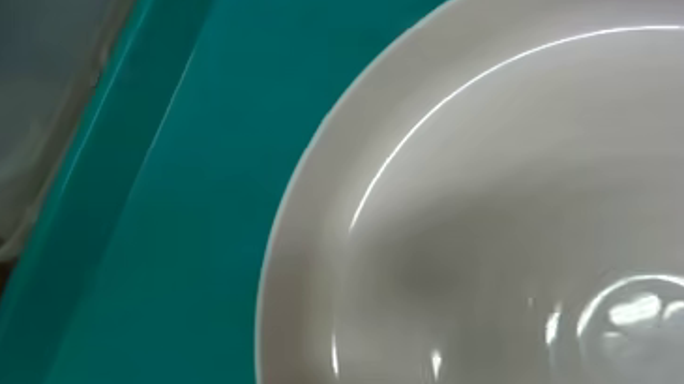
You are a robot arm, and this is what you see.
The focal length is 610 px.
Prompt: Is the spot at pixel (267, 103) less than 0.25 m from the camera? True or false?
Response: True.

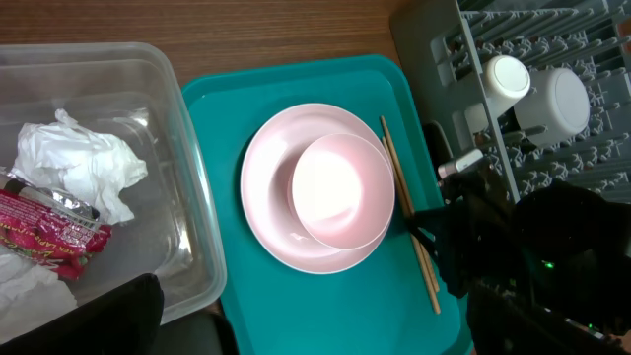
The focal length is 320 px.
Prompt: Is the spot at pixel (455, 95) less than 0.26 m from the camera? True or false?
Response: False.

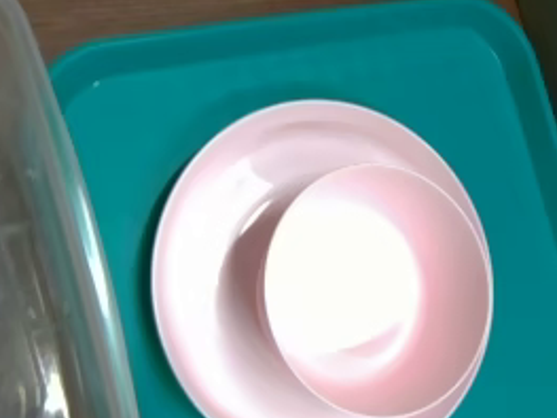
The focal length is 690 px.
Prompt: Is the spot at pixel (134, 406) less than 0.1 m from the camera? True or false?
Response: False.

